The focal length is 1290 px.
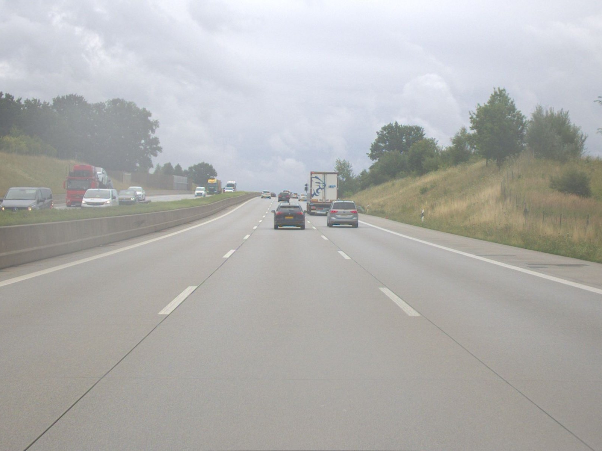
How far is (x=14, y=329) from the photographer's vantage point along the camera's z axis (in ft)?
51.1

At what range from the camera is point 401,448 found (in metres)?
8.15

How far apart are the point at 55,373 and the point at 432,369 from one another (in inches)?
137

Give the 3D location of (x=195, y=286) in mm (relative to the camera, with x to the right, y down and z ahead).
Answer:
(-1934, 1113, 23699)

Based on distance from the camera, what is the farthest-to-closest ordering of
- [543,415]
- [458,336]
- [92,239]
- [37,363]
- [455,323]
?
[92,239], [455,323], [458,336], [37,363], [543,415]

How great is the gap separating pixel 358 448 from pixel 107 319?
930cm

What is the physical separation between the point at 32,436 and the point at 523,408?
3.74 metres

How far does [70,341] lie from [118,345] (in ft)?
2.15

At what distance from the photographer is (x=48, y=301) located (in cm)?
1967

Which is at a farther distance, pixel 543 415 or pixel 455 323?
pixel 455 323

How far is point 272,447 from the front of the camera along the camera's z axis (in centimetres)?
810

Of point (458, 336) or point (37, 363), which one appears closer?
point (37, 363)

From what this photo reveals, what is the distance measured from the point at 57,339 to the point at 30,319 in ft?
8.45

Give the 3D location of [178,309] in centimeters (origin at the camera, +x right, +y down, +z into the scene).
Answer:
(-177, 120, 1857)

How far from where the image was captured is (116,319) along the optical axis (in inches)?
669

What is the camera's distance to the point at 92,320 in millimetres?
16682

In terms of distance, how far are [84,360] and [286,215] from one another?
57043 millimetres

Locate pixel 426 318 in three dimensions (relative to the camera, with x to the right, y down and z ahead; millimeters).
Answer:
(1728, 1264, 17700)

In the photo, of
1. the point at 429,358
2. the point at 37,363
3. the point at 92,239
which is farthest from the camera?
the point at 92,239

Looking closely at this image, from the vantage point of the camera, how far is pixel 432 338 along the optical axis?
1504 centimetres

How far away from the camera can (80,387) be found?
34.9ft

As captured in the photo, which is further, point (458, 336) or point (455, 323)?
point (455, 323)

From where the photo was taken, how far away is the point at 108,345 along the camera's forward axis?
13.9 meters
